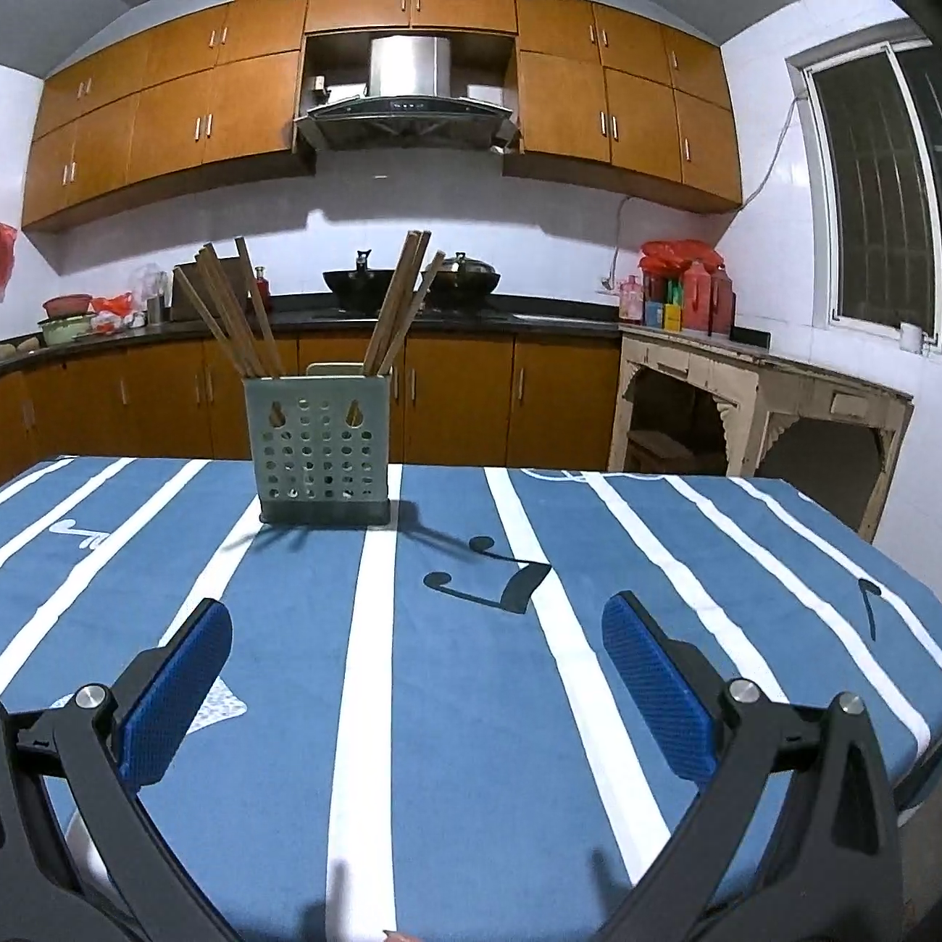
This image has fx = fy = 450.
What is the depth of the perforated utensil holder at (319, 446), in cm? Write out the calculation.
True size ≈ 12.9 cm
Edge pixels: (251, 445), (389, 444)
Apparent size = √((389 - 251)² + (445 - 444)²) = 138 px
Distance from the camera = focal length · true size / apparent size = 450 · 12.9 / 138 = 42.1 cm
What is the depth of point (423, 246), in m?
0.309
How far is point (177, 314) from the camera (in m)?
1.923
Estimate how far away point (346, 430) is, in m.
0.393
